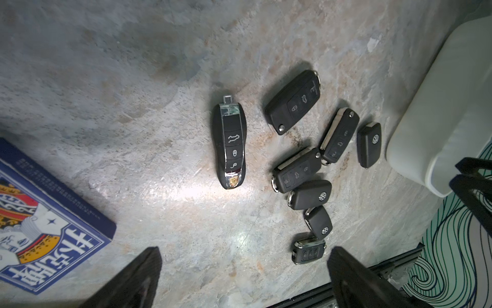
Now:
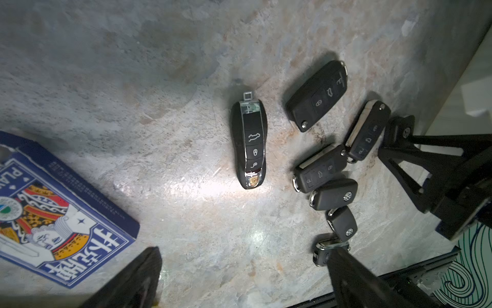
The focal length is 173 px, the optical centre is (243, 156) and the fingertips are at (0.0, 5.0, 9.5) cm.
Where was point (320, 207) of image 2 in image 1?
[297, 207]
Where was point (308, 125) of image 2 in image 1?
[285, 128]
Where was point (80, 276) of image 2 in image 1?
[48, 281]
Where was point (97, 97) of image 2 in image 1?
[73, 94]
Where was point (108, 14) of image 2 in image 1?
[87, 12]
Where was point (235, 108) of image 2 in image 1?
[216, 110]
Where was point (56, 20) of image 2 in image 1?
[30, 14]
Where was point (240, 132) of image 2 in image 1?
[220, 133]
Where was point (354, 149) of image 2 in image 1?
[327, 152]
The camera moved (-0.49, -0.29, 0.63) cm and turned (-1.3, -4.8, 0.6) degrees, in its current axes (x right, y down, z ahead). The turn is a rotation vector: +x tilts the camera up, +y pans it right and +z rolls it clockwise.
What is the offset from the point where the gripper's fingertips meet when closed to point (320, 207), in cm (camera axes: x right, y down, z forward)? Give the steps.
Match in image 1: (297, 207)
Lens distortion: small
Corrected for the turn = (297, 207) rotated by (1.3, 4.8, -0.6) degrees = (313, 204)
Disparity in x = 313 − 320 = -7 px, too small to triangulate
Depth ≈ 20.6 cm
Right of the camera ≈ 9.2 cm
Down from the camera ≈ 5.7 cm
Offset = (right, down, depth) − fingertips = (9.2, 5.7, 20.6) − (0.0, 5.0, 9.5) = (9.2, 0.7, 11.1) cm
Between the fingers? no
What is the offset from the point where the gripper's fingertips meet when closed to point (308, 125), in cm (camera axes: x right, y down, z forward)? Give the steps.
Match in image 1: (285, 128)
Lens distortion: small
Corrected for the turn = (285, 128) rotated by (1.3, 4.8, -0.6) degrees = (301, 123)
Disparity in x = 301 − 308 = -7 px, too small to triangulate
Depth ≈ 15.9 cm
Right of the camera ≈ 6.0 cm
Down from the camera ≈ -2.7 cm
Offset = (right, down, depth) − fingertips = (6.0, -2.7, 15.9) − (0.0, 5.0, 9.5) = (6.0, -7.7, 6.4) cm
Between the fingers? no
